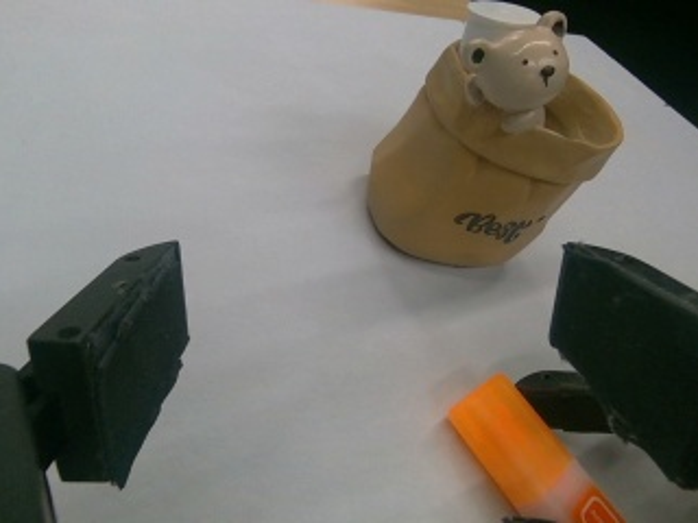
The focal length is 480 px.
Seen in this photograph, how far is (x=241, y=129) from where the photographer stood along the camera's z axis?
23.6 cm

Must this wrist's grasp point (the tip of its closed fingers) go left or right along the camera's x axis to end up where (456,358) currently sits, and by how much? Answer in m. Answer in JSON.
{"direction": "right", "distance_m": 0.040}

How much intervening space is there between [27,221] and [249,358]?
3.70 inches

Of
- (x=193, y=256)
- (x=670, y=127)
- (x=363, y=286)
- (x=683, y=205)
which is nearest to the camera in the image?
(x=193, y=256)

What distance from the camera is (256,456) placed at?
141mm

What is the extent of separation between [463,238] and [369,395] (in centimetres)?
7.9

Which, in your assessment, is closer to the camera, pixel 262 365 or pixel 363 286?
pixel 262 365

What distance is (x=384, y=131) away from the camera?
28.2cm

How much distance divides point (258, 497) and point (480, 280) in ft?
0.47

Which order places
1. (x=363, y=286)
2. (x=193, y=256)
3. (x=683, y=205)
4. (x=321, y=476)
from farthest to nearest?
(x=683, y=205) > (x=363, y=286) > (x=193, y=256) > (x=321, y=476)

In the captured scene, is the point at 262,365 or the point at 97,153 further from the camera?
the point at 97,153

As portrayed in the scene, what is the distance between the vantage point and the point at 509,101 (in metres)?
0.16

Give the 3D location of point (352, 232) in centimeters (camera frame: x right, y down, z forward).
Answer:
(0.1, -1.3, 21.8)

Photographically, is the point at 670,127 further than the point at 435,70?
Yes

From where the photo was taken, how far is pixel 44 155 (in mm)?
182

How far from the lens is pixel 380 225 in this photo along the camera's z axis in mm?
214

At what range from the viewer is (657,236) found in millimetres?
318

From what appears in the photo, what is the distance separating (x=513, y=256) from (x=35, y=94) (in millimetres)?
229

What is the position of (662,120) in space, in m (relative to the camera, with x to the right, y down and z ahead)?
(0.295, -0.133, 0.463)

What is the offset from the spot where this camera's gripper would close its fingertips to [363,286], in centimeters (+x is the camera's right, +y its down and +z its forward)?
(0.3, 0.3, 8.6)

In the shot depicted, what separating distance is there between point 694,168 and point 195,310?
43.8 cm

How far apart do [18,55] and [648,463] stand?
1.075ft

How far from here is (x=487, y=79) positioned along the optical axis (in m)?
0.16

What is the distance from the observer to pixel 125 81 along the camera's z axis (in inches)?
8.98

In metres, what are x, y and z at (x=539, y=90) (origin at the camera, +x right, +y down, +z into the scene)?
(0.060, -0.054, 0.152)

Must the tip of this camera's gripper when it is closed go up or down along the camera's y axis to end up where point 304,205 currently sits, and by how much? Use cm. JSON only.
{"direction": "up", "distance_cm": 3.3}

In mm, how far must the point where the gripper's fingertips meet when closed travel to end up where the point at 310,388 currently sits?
62
